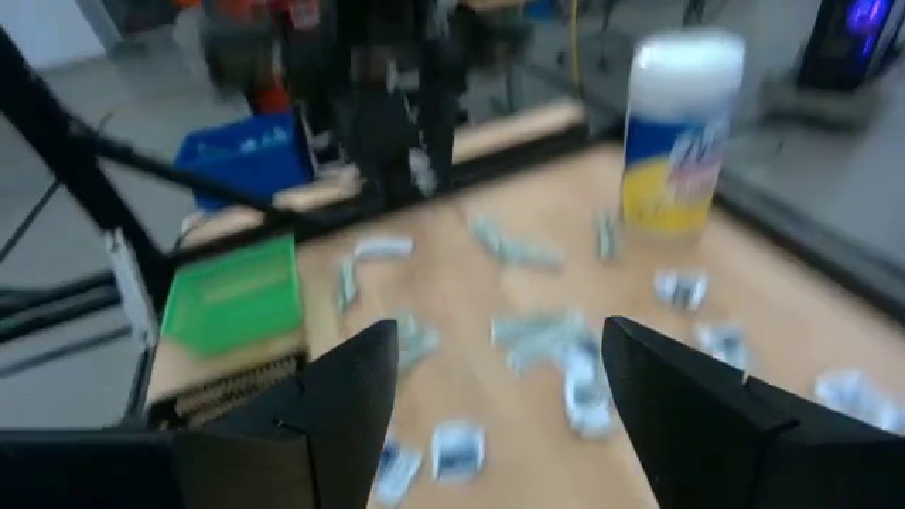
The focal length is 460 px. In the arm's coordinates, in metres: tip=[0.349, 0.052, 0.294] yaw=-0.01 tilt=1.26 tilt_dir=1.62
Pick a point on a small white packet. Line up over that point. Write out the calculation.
Small white packet: pixel (457, 444)
Going straight down, the gripper lands: below the image
Gap right in the image ≈ -0.068 m
Gap up in the image ≈ 0.139 m
Image right, in the arm's axes = (cos(yaw), sin(yaw)) = (cos(-0.01), sin(-0.01)) = (1.000, -0.010)
Image up, in the arm's axes = (-sin(yaw), cos(yaw)) = (0.010, 1.000)
Move = gap right × image right + gap up × image up = -0.068 × (1.000, -0.010) + 0.139 × (0.010, 1.000) = (-0.067, 0.140) m
Target = tip + move = (0.349, 0.052) + (-0.067, 0.140) = (0.282, 0.192) m
Length of the move = √((-0.067)² + 0.140²) = 0.155 m
Lined up already (within 0.02 m)? 0.155 ≥ 0.02, so no
